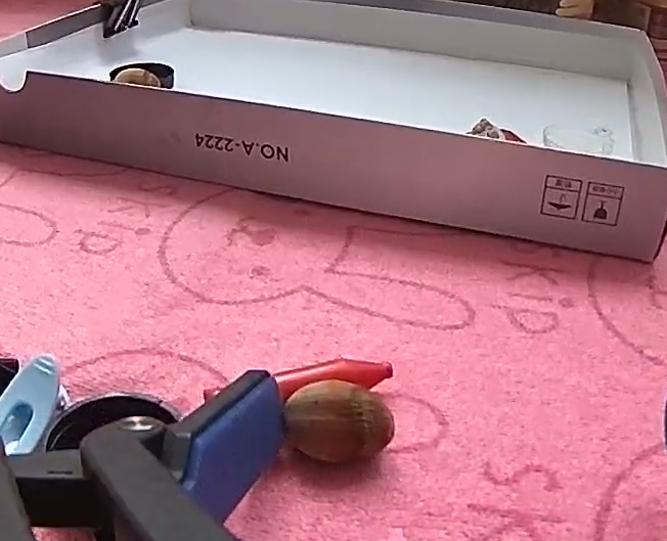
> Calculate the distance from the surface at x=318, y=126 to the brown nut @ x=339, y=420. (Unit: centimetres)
12.9 centimeters
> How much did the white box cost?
The photo can't show what the box cost.
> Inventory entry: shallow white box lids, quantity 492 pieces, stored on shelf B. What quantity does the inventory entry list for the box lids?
492 pieces
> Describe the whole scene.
A black gripper with a blue pad reaches in from the lower left toward a rounded brown object, next to a red tube-shaped item and a light blue item on a pink patterned cloth. Behind them is a shallow white box lid with printing on its side. A few small things lie inside it, including another brown rounded object and a clear item.
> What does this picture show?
A gripper with blue pads is at a brown, nut-like object above a pink cloth, with a shallow white box behind it.
